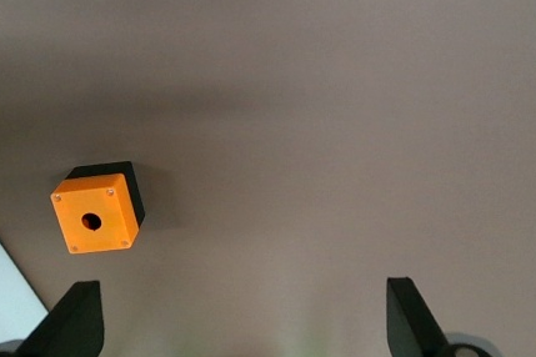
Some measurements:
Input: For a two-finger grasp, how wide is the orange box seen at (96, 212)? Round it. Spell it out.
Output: Nine centimetres.
